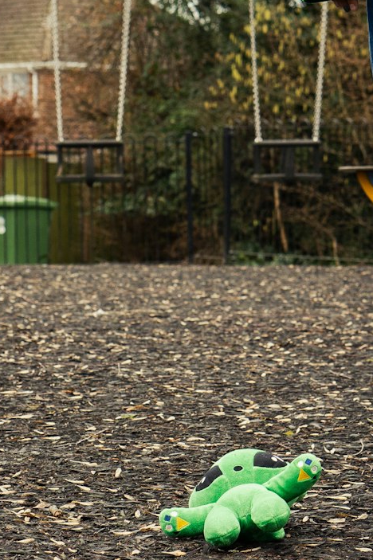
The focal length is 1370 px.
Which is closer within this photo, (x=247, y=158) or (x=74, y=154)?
(x=247, y=158)

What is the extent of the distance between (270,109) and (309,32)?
916mm

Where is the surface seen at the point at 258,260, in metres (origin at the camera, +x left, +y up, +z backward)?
(-0.67, 0.18, -12.81)

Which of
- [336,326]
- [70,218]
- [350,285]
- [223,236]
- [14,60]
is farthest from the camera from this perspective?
[14,60]

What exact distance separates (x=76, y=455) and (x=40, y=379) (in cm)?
101

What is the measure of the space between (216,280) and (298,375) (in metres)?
3.97

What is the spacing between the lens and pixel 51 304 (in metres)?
6.03

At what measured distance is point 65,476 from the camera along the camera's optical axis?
104 inches

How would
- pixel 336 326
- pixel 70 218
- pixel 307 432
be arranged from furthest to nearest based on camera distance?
pixel 70 218
pixel 336 326
pixel 307 432

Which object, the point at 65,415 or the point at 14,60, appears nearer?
the point at 65,415

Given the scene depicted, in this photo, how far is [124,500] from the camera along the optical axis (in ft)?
8.01

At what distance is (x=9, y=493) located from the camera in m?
2.51

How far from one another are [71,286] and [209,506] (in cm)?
521

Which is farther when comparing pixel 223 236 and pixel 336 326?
pixel 223 236

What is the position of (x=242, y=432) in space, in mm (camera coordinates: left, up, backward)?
(-125, -339, -3062)

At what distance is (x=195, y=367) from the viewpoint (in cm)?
407

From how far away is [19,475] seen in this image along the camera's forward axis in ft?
8.76

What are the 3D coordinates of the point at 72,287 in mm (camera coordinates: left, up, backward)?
(599, -37, -7228)

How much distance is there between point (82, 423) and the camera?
126 inches

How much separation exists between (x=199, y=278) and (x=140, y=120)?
7906 millimetres

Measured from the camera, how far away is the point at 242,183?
518 inches

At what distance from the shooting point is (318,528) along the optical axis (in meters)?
2.19

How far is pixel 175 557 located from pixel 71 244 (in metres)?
13.9
